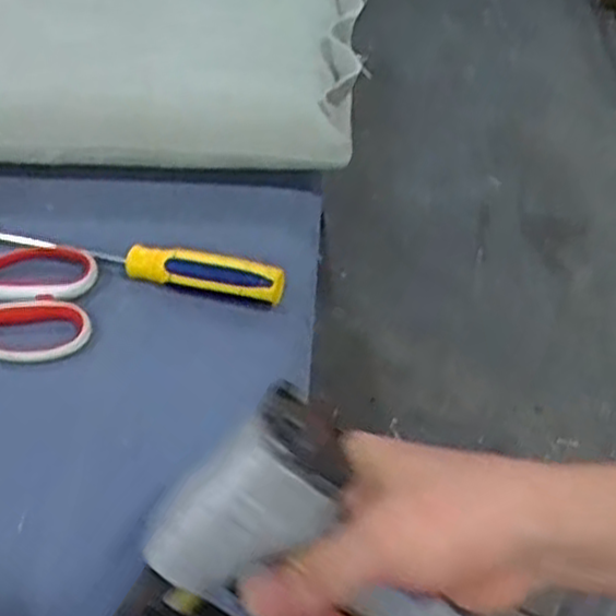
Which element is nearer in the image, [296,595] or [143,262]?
[296,595]

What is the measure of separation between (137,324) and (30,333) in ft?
0.242

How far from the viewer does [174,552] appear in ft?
1.107

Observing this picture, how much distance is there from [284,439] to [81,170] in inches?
16.65

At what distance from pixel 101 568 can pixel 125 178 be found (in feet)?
1.069

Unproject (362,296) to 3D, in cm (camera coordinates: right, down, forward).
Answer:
(8.7, -1.7, 136.0)

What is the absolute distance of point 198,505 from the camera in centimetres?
32.8

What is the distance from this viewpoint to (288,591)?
12.92 inches

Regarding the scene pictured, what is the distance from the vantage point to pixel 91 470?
48.7 centimetres

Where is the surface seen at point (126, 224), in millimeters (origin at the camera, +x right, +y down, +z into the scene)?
(-141, -64, 646)

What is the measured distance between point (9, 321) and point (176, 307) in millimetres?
114

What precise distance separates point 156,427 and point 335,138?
0.898ft

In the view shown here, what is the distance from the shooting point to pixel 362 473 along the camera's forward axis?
1.158ft

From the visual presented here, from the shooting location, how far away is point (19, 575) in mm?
440

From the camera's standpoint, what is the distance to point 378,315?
139.4 cm

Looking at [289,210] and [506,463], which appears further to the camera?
[289,210]

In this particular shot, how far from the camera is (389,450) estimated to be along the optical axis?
0.359 meters

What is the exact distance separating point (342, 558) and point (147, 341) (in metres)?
0.258

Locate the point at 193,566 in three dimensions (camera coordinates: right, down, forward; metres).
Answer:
(-0.048, 0.108, 0.339)

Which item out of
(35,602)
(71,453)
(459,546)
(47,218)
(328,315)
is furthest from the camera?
(328,315)

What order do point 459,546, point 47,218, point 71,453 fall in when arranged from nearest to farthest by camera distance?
point 459,546 < point 71,453 < point 47,218

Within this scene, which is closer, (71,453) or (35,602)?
(35,602)

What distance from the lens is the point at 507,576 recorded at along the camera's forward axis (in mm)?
340
